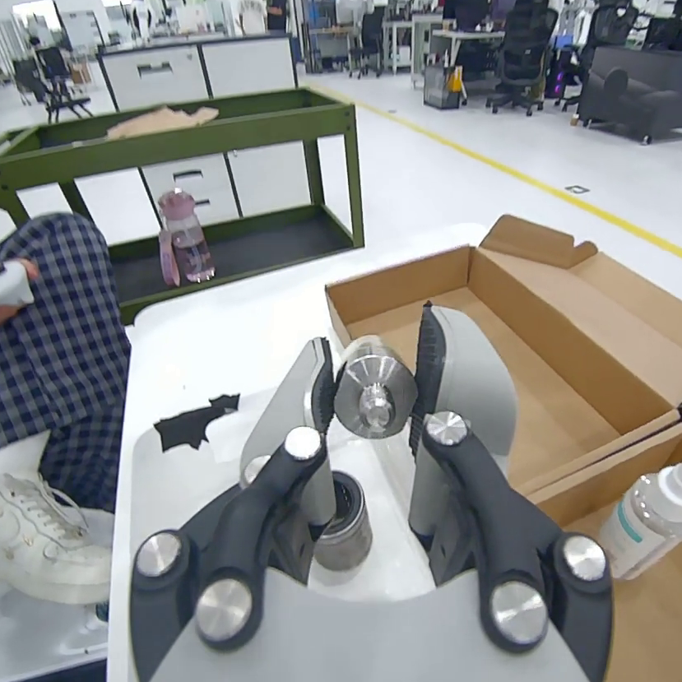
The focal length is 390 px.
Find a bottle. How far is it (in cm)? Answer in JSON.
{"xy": [660, 511], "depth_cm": 21.9}
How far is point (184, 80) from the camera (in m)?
1.51
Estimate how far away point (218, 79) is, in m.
1.56
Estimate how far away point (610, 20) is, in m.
3.56
